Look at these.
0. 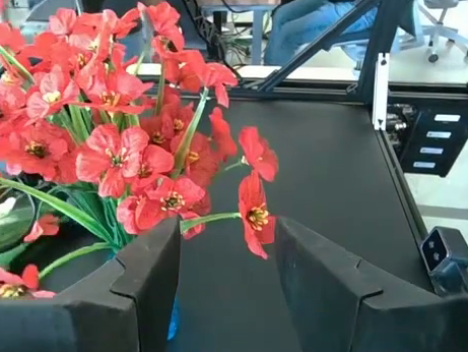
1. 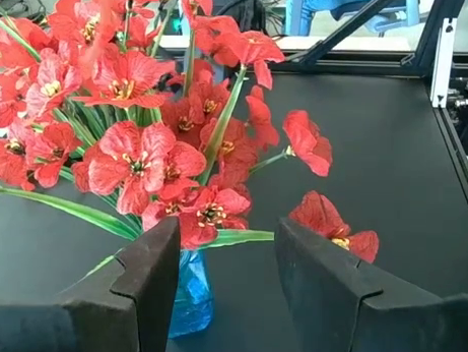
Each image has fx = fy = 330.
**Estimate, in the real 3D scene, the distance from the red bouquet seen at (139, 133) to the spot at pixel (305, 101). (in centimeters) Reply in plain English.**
approx 58.2cm

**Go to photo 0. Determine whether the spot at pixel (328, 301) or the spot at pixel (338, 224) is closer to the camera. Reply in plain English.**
Going with the spot at pixel (328, 301).

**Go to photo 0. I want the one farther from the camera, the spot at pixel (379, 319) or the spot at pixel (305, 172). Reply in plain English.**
The spot at pixel (305, 172) is the more distant one.

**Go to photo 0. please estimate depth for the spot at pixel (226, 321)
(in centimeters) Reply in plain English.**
Maybe 38.1cm.

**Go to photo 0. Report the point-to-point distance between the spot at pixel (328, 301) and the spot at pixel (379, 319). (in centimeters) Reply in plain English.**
They're about 1.7cm apart.

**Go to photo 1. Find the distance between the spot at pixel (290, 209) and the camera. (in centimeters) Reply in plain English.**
Looks like 46.8cm.

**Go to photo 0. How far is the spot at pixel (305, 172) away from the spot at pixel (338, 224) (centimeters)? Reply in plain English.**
Somewhere around 12.2cm.

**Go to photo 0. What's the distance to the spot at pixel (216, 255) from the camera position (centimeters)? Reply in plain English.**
It's about 45.0cm away.

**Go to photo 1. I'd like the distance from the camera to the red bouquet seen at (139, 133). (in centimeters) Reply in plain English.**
Depth: 11.7cm.

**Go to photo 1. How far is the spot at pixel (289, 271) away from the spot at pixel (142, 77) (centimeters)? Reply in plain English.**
Roughly 8.2cm.

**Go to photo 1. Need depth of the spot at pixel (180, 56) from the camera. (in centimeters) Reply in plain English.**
Maybe 81.0cm.

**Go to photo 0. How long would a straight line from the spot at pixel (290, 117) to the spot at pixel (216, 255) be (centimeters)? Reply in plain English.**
About 39.6cm.

